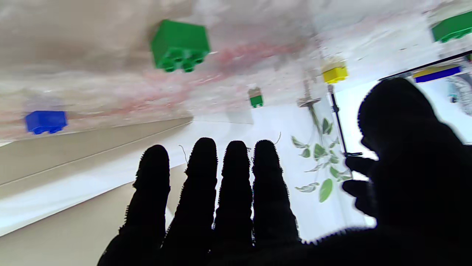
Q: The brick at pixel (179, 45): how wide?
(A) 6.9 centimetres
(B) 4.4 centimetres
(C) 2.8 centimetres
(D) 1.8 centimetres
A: B
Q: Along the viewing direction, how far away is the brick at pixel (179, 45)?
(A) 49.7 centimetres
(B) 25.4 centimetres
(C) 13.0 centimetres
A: C
